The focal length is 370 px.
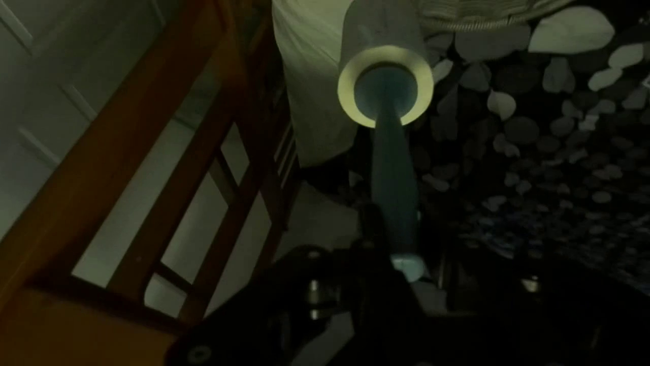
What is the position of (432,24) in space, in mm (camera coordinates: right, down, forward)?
(158, -240, 559)

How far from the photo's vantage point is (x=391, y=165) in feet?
0.57

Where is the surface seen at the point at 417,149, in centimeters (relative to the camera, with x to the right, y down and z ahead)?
(24.4, -9.4, 100.6)

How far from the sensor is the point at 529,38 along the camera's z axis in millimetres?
581

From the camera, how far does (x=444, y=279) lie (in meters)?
0.13

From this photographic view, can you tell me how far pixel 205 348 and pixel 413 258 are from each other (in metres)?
0.09

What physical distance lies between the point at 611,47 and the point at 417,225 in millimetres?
609

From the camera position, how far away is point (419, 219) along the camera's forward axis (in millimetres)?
154

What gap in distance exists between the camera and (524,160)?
36.26 inches

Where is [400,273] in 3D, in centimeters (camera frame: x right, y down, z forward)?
(2.0, 2.4, 10.2)

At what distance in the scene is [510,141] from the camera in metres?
0.87

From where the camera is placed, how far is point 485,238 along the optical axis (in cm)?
149.7

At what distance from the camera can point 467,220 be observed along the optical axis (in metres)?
1.36

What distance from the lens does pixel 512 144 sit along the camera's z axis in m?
0.87
